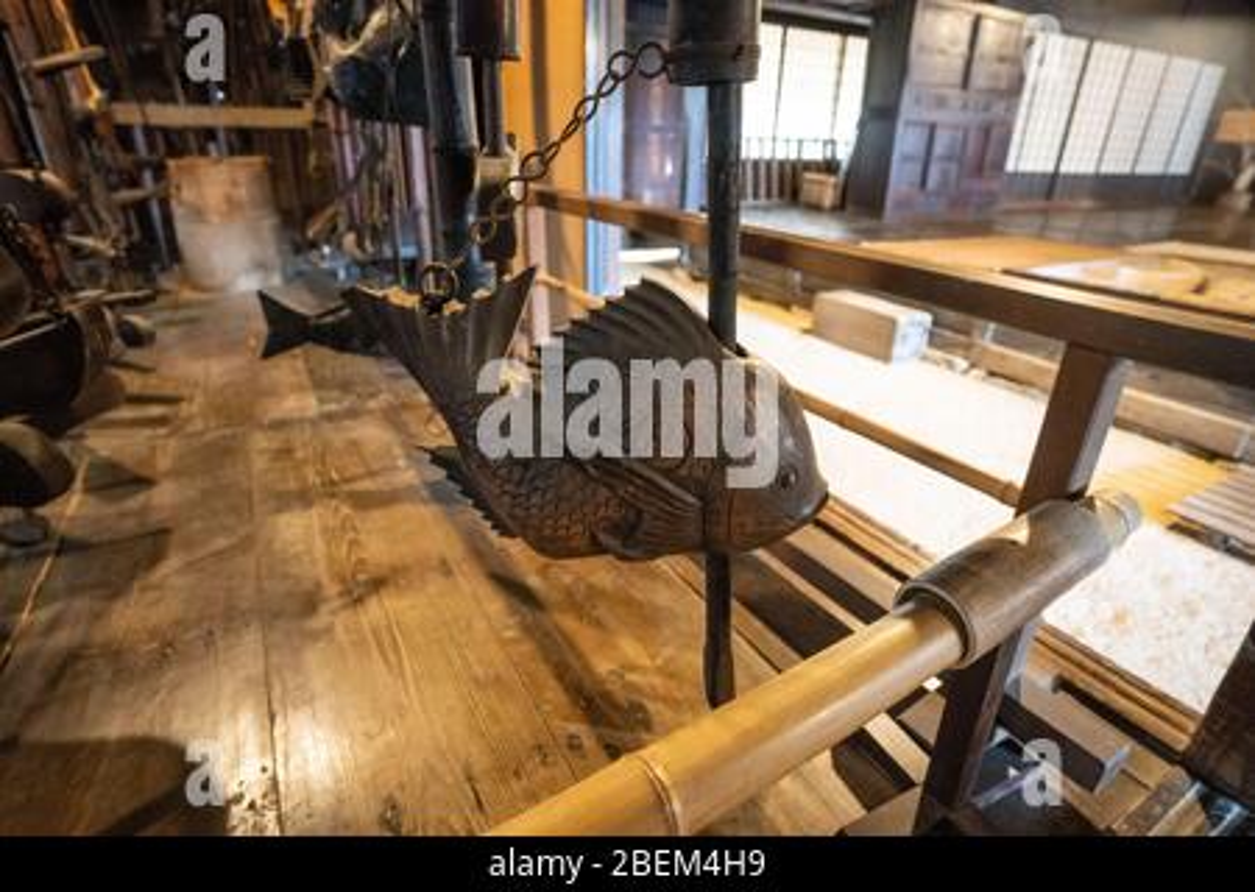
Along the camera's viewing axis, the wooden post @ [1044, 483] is 0.65 metres out.
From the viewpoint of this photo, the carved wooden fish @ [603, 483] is 0.63 metres away.
